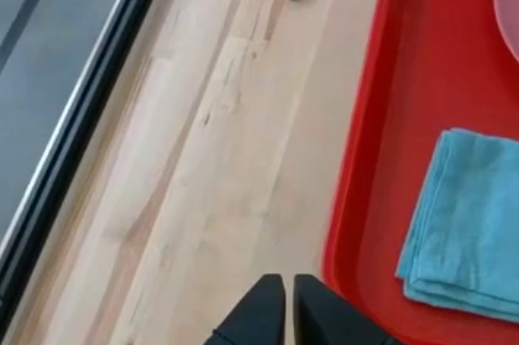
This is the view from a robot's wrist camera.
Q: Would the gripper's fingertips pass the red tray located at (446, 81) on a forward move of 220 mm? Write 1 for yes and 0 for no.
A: 0
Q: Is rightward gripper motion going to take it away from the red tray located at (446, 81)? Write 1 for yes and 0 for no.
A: 0
